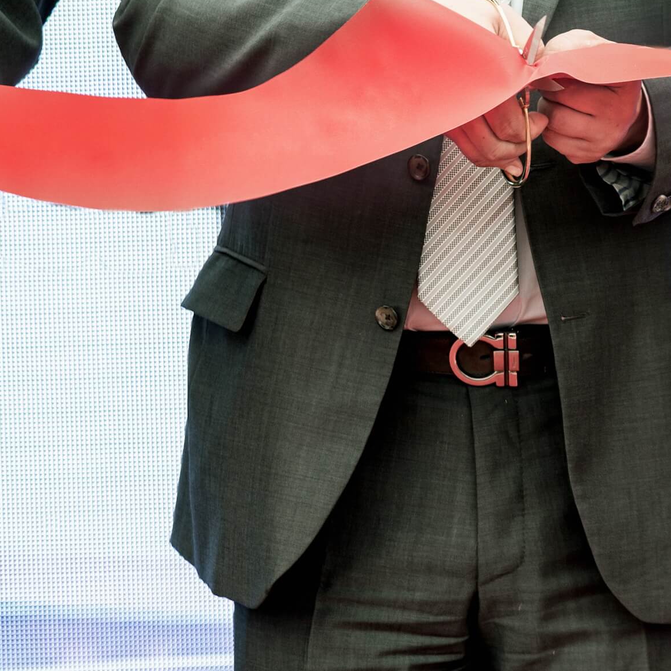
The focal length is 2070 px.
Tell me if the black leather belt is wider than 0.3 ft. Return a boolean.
false
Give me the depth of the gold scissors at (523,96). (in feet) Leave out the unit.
4.8
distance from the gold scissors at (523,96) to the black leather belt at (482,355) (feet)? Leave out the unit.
0.8
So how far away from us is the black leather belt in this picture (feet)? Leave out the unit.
5.4
